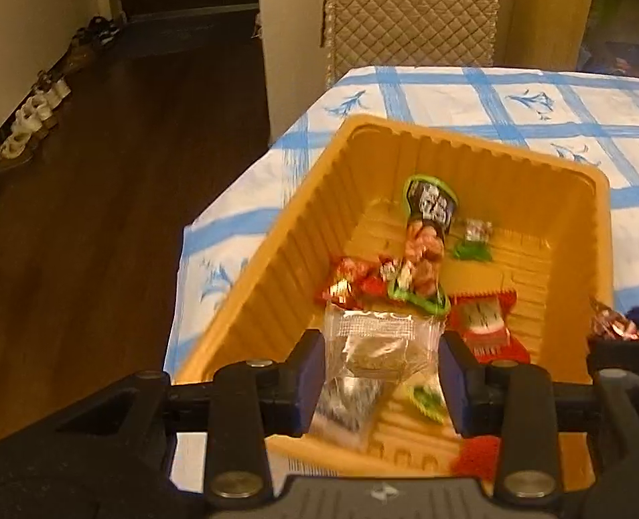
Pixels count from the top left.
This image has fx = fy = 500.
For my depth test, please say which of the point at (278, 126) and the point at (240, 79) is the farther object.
The point at (240, 79) is more distant.
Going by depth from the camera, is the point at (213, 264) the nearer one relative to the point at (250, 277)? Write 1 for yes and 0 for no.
0
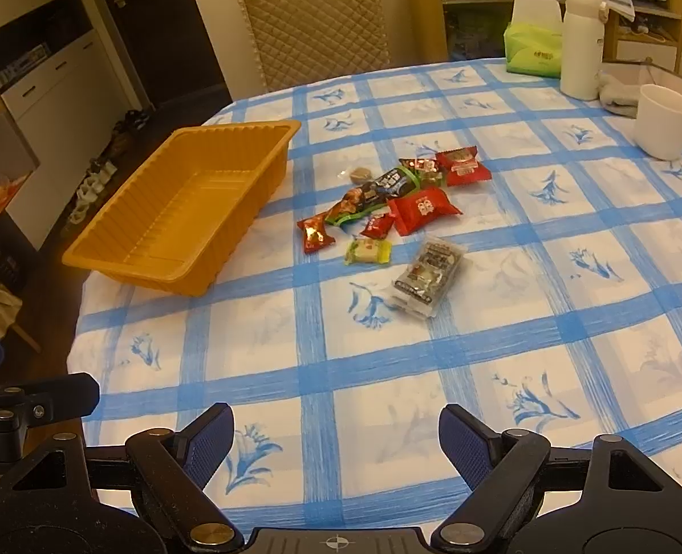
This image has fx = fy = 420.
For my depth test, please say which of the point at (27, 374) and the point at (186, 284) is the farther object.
The point at (27, 374) is more distant.
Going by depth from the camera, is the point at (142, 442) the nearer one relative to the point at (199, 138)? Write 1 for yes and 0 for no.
1
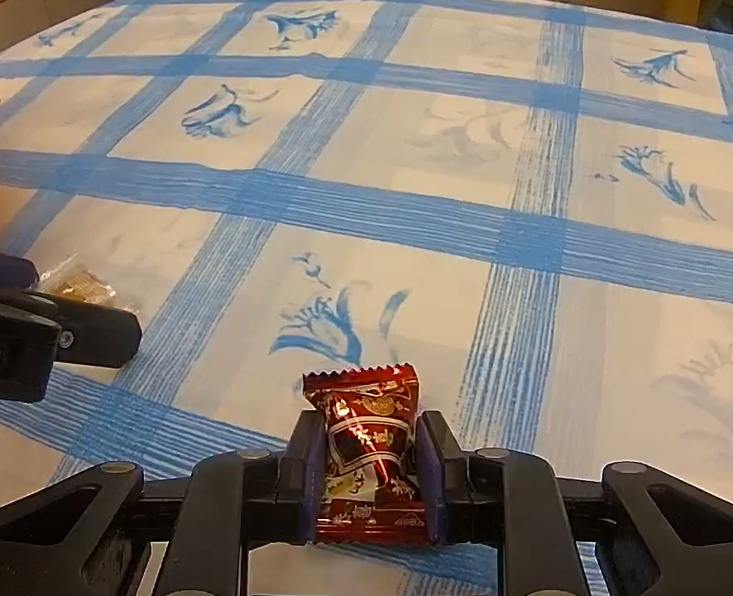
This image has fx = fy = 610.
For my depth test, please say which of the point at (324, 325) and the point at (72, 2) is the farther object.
The point at (72, 2) is more distant.
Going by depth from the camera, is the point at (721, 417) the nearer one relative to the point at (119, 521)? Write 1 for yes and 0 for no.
0
